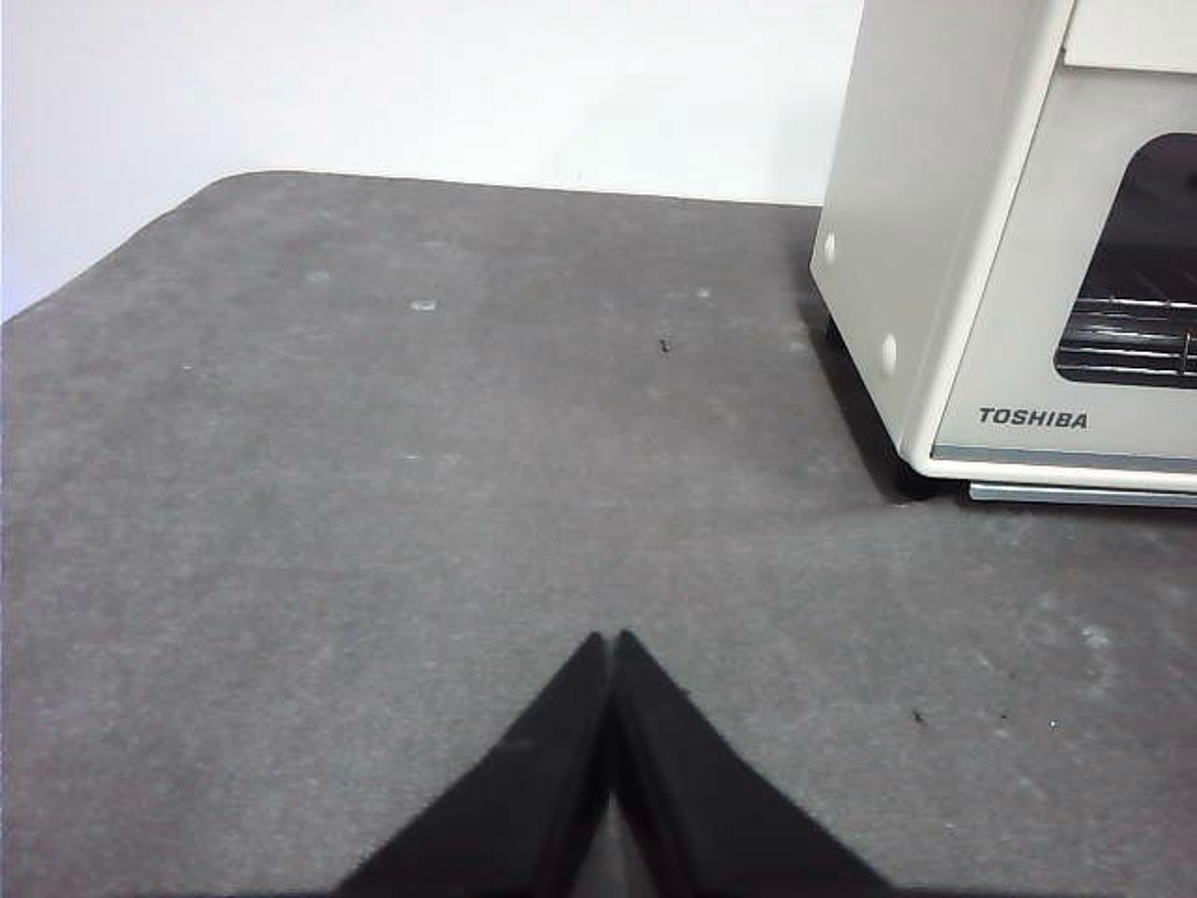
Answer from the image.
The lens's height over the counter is 21.3 cm.
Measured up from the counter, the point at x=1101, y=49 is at 18.3 cm.
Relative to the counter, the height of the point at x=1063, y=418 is 5.6 cm.
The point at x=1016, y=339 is 8.8 cm above the counter.
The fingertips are 12.0 cm off the counter.
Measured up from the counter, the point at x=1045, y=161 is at 15.0 cm.
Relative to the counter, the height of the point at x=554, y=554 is 0.0 cm.
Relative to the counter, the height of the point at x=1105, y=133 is 15.9 cm.
